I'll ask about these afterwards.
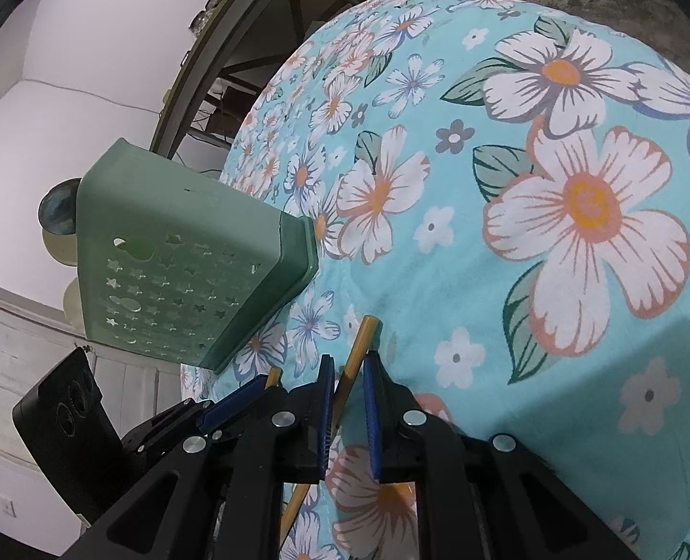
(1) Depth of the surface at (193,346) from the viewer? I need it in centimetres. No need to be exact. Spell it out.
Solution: Twenty-two centimetres.
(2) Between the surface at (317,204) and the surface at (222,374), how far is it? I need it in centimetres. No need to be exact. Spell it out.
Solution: Sixteen centimetres.
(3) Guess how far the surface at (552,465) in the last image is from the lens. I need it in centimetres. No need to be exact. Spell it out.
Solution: Five centimetres.
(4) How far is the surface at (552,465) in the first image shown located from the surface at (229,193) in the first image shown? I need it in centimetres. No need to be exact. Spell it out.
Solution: Nineteen centimetres.
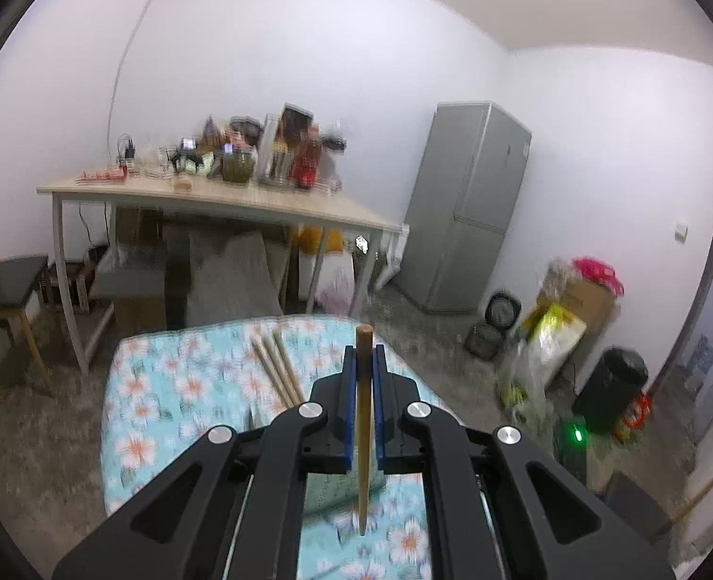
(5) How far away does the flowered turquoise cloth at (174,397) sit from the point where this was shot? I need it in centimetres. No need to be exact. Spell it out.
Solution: Thirty-seven centimetres.
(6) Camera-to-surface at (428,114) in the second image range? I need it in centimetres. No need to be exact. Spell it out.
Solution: Two hundred eight centimetres.
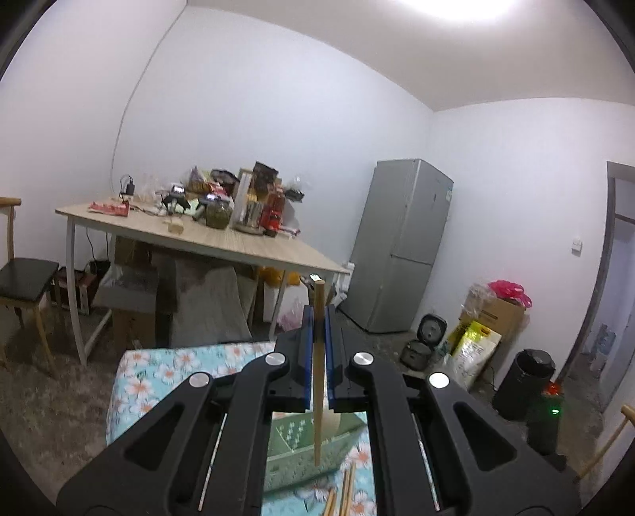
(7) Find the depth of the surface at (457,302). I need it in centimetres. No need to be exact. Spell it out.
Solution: Two hundred two centimetres.
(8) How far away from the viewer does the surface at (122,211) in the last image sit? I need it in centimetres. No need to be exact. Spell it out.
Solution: Seventy-six centimetres.
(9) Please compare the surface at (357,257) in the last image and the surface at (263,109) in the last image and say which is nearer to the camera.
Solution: The surface at (263,109) in the last image.
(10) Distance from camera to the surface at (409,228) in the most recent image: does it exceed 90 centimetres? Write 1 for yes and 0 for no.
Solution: 1
